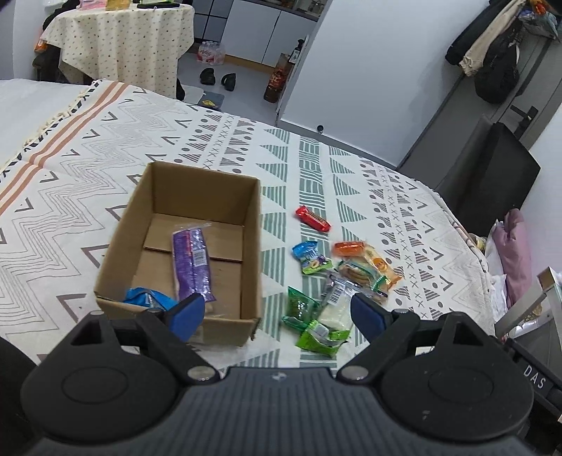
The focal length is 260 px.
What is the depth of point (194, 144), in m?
0.524
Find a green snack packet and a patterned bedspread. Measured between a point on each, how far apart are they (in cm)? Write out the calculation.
Green snack packet: at (303, 309), depth ≈ 31.9 cm
Patterned bedspread: at (65, 190), depth ≈ 33.3 cm
Difference across the image ≈ 43.0 cm
Depth difference = 33.3 − 31.9 = 1.4 cm
Distance = √(difference across the image² + depth difference²) = √(43.0² + 1.4²) = 43.0 cm
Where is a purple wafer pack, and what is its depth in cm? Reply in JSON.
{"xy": [188, 242], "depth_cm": 31.0}
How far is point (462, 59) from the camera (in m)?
0.892
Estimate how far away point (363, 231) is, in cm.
50.2
